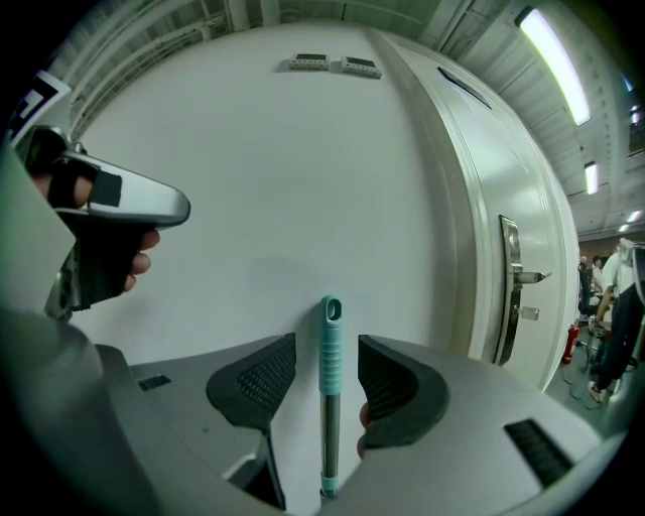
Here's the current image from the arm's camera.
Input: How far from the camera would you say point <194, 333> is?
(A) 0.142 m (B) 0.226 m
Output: A
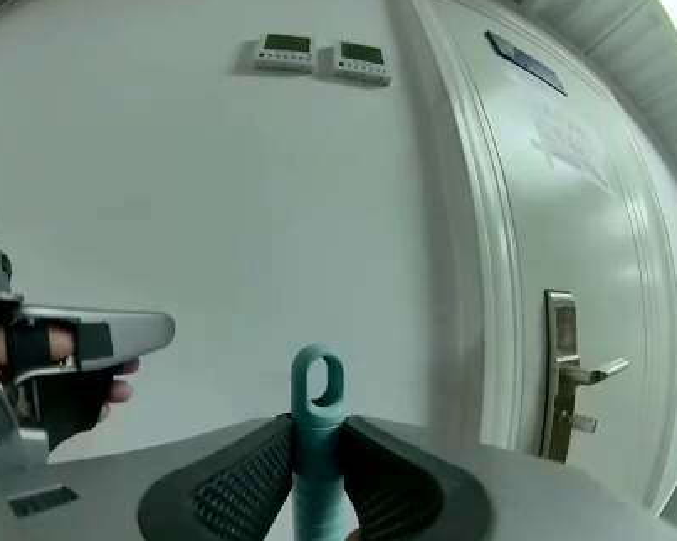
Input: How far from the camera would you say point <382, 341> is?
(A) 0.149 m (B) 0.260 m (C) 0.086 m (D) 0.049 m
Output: B
